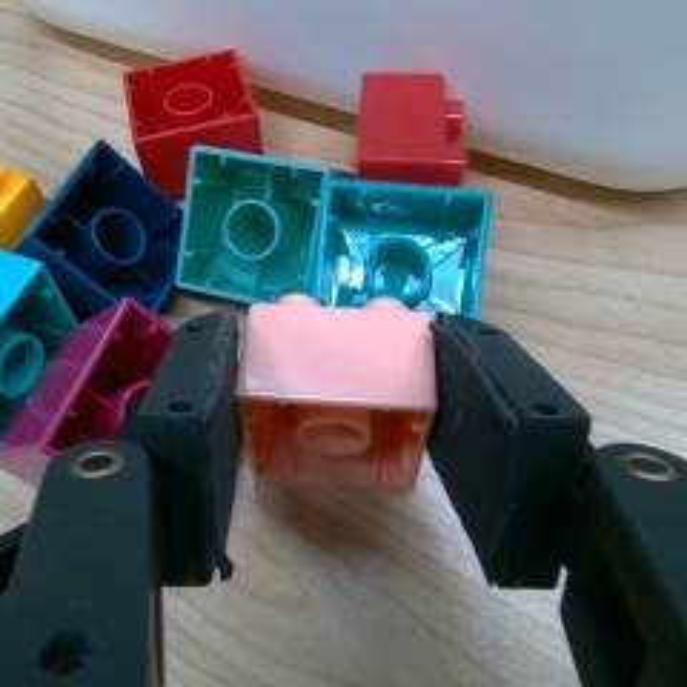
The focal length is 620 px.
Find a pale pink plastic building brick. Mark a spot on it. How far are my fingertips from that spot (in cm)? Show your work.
Where the fingertips would meet: pixel (334, 379), depth ≈ 11.2 cm
Pale pink plastic building brick: pixel (333, 382), depth ≈ 9.1 cm
Forward = object depth − fingertip depth = 9.1 − 11.2 = -2.1 cm
Right of the fingertips ≈ -0.2 cm
Down from the fingertips ≈ -0.1 cm
Total distance = √(forward² + right² + down²) = √((-2.1)² + (-0.2)² + (-0.1)²) = 2.1 cm
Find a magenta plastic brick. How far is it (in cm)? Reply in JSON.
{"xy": [98, 373], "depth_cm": 11.6}
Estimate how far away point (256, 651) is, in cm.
10.6
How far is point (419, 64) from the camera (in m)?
0.147
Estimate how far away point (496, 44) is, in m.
0.133
